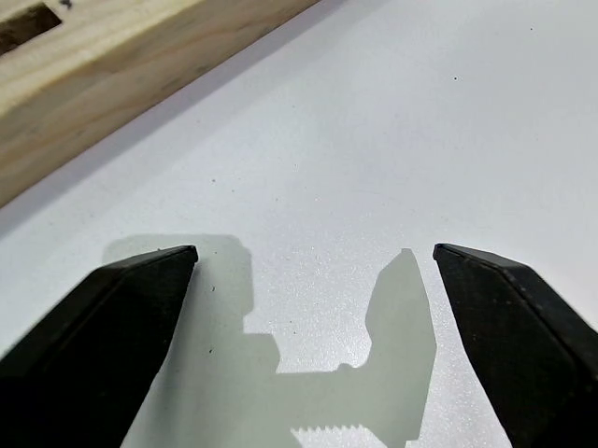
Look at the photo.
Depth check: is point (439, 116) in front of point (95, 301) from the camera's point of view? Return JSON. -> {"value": false}
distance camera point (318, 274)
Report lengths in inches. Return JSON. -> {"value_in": 4.4}
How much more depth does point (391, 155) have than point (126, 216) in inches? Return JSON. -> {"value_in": 0.9}
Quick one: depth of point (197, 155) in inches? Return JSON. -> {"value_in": 4.8}
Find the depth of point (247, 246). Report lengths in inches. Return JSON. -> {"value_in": 4.4}
